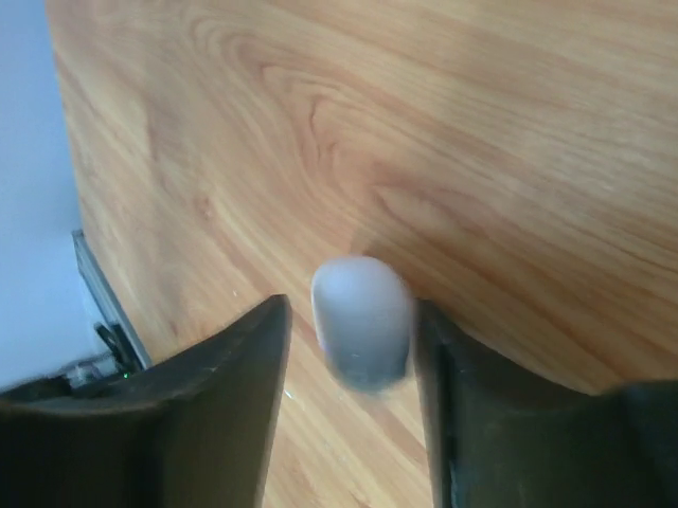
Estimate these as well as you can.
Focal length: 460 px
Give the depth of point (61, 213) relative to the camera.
Approximately 73.3 centimetres.
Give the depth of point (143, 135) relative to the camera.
Approximately 36.2 centimetres.
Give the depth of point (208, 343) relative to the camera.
Approximately 10.2 centimetres.
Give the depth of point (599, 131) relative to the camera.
Approximately 9.6 centimetres.
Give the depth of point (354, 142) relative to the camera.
Approximately 16.3 centimetres.
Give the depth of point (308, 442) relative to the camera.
Approximately 25.6 centimetres.
